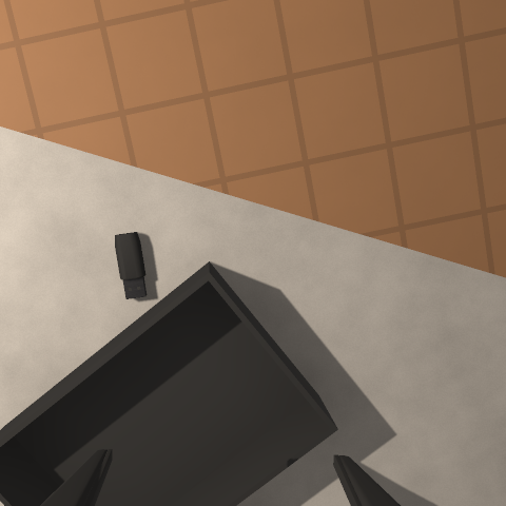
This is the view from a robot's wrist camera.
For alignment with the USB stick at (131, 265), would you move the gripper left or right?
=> left
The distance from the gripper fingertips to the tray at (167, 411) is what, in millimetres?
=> 119
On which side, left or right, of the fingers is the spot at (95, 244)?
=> left
